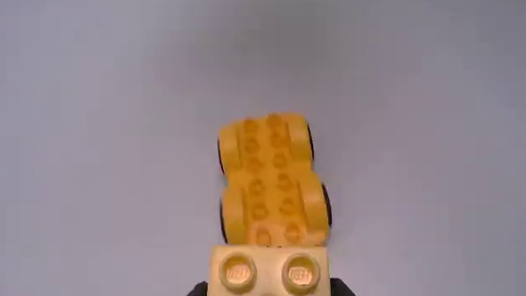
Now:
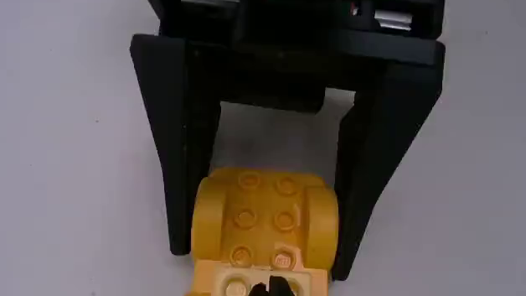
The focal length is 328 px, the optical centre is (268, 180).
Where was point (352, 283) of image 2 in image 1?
[342, 179]
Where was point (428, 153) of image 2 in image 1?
[386, 95]
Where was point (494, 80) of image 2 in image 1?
[431, 37]
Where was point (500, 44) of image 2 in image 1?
[434, 12]
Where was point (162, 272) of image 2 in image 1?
[220, 194]
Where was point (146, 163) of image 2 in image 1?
[197, 137]
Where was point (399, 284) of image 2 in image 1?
[375, 175]
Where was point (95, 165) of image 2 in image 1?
[165, 144]
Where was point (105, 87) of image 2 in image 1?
[161, 99]
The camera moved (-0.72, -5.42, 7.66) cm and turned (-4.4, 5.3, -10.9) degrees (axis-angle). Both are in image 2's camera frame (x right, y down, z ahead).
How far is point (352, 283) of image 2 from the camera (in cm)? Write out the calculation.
Match in image 1: (342, 179)
Lens distortion: small
Without the rotation = (342, 179) rotated by (4.4, -5.3, 10.9) degrees = (312, 165)
Parallax in y = 165 - 283 = -118 px
Pixels from centre = 165 - 180 = -15 px
Depth = (focal length * move down - pixels from centre * move ahead) / parallax = (328 * (-5.42) - (-15) * 7.66) / (-118) = (-1777.76 - (-114.9)) / (-118) = -1662.86 / (-118) = 14.1 cm
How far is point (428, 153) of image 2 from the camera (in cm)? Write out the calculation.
Match in image 1: (386, 95)
Lens distortion: small
Without the rotation = (386, 95) rotated by (4.4, -5.3, 10.9) degrees = (371, 92)
Parallax in y = 92 - 153 = -61 px
Pixels from centre = 92 - 180 = -88 px
Depth = (focal length * move down - pixels from centre * move ahead) / parallax = (328 * (-5.42) - (-88) * 7.66) / (-61) = (-1777.76 - (-674.08)) / (-61) = -1103.68 / (-61) = 18.1 cm
